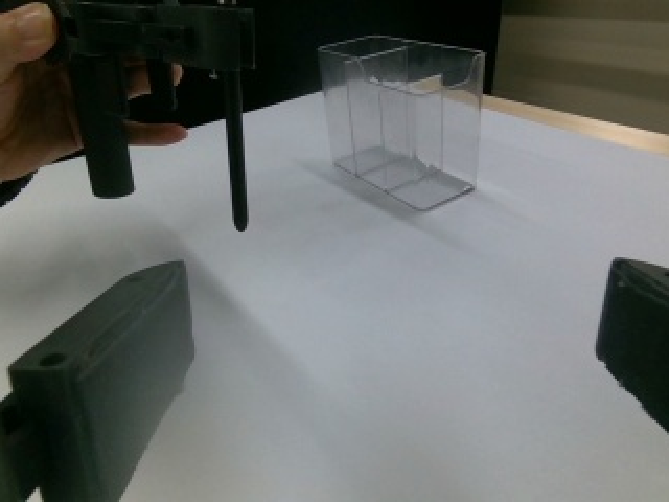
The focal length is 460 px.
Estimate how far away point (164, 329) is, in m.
0.070
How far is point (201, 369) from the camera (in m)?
0.225
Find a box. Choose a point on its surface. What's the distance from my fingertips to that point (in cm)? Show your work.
Where the fingertips would meet: pixel (390, 276), depth: about 11.2 cm
Box: pixel (425, 74), depth: about 34.5 cm
Forward = object depth - fingertip depth = 34.5 - 11.2 = 23.3 cm
Right of the fingertips: about 4.5 cm
Down from the fingertips: about -14.0 cm
Distance = sqrt(forward^2 + right^2 + down^2) = sqrt(23.3^2 + 4.5^2 + (-14.0)^2) = 27.6 cm
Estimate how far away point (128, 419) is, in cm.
6.4
